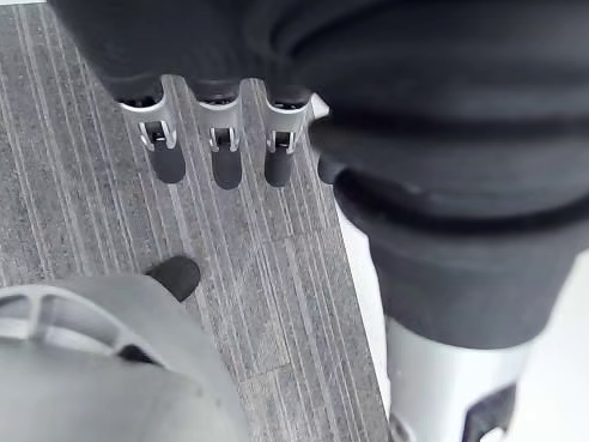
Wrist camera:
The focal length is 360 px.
Give the depth of the spot at (128,344) relative to the camera.
Options: 20 cm | 38 cm | 11 cm | 6 cm
-> 11 cm
Give the depth of the spot at (157,195) relative to the camera.
Options: 80 cm | 48 cm
-> 48 cm
From the camera's viewpoint, is the spot at (448,296) closer in than the spot at (38,145)?
Options: Yes | No
-> Yes
